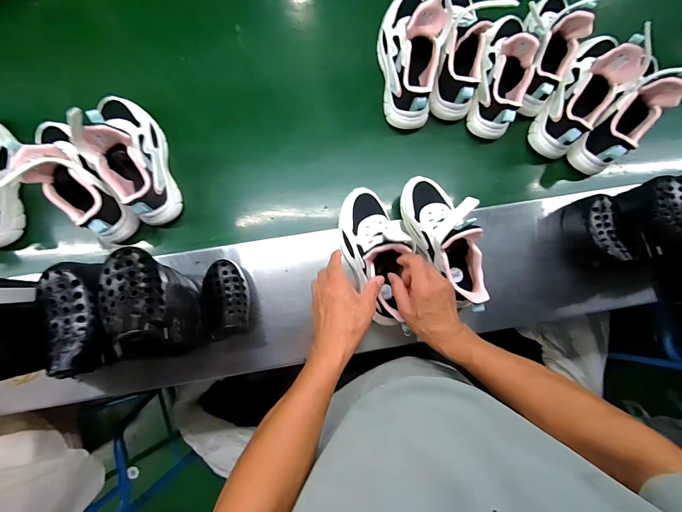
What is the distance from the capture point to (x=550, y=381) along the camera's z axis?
1.176ft

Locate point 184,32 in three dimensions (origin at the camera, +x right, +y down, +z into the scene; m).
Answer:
(-0.314, -0.448, 0.637)

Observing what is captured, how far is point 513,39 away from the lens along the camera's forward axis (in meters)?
0.55

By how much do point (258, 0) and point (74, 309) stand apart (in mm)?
660

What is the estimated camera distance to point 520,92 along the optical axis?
58.5 cm

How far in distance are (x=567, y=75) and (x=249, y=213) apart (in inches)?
26.67

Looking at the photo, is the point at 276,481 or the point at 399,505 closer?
the point at 399,505

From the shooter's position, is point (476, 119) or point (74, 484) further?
point (74, 484)

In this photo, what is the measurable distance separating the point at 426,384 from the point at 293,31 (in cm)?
71.8

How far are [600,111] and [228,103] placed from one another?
0.71 m

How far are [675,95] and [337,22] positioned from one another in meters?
0.64

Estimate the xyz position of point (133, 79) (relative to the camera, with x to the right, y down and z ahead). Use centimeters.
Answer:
(-40.5, -34.3, 62.0)

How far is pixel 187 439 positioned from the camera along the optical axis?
1.04 metres

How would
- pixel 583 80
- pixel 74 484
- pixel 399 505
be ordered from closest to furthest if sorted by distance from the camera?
pixel 399 505 → pixel 583 80 → pixel 74 484

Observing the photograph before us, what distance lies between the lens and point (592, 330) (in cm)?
97.5

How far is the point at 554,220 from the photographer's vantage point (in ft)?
2.08

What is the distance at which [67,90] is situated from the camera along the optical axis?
60.9 centimetres

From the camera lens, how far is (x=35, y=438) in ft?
2.17

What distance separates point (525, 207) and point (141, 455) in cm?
158.0

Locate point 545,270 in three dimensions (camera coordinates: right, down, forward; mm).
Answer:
(394, 29, 613)

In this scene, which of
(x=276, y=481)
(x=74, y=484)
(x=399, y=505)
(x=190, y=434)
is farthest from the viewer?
(x=190, y=434)

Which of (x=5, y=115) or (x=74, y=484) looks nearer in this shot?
(x=5, y=115)

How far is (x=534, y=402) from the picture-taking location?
1.156 feet
